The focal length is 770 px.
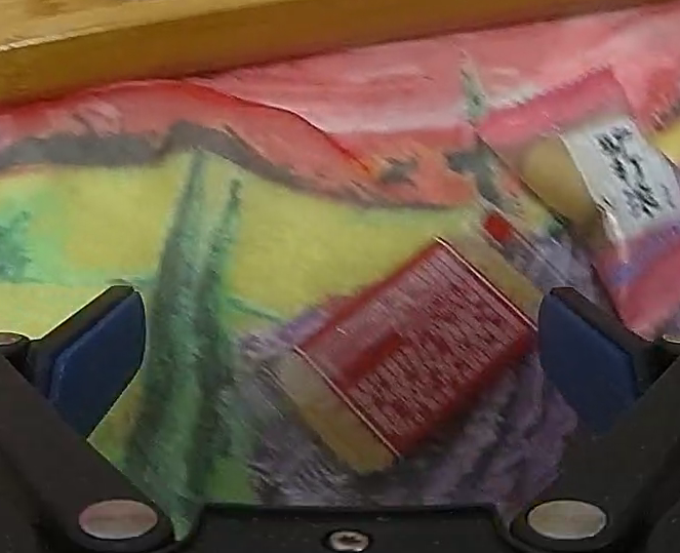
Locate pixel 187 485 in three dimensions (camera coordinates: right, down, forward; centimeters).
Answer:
(-3.3, 4.7, 16.2)

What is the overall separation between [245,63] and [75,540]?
182 millimetres

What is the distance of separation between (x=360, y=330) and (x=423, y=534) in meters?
0.115

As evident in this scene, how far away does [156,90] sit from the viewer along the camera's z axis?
21.6 cm

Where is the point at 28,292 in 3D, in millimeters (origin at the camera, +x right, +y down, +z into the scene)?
(-78, 7, 183)

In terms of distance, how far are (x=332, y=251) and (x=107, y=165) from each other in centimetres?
6.7

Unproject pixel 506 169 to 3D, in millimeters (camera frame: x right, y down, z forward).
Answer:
(46, -29, 209)

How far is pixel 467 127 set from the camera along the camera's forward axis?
0.710ft

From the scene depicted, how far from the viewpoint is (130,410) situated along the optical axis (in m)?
0.170

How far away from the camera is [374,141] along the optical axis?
0.697 ft

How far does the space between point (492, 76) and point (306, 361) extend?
0.110 m

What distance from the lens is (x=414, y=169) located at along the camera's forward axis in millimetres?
208

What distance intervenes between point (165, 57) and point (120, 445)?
11.1cm

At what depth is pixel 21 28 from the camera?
0.194 meters

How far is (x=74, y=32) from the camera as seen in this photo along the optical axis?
19.5 centimetres

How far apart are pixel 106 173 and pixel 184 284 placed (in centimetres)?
4.1

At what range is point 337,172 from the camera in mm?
206

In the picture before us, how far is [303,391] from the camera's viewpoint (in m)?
0.173
